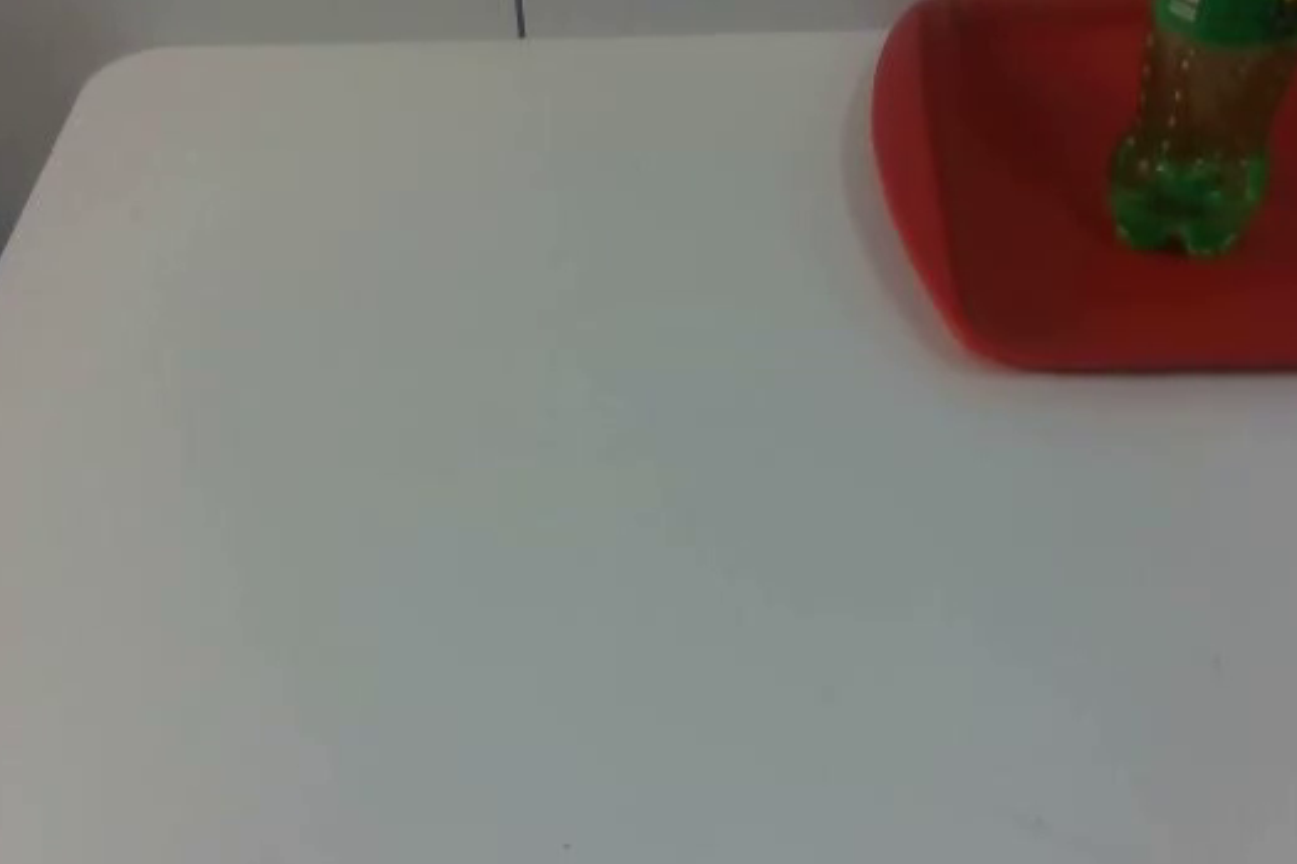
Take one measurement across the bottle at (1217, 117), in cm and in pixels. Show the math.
Actual size ≈ 5.0 cm
Opposite edges: (1138, 98), (1270, 131)
Size in the image = √((1270 − 1138)² + (131 − 98)²) = 136 px
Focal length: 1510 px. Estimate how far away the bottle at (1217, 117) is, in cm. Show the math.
Depth = focal length × actual size / size in the image = 1510 × 5.0 / 136 = 55.5 cm
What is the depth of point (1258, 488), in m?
0.531
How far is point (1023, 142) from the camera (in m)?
0.662
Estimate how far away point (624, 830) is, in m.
0.456
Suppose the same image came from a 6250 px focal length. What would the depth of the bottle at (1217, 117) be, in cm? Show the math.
Depth = focal length × actual size / size in the image = 6250 × 5.0 / 136 = 229.8 cm
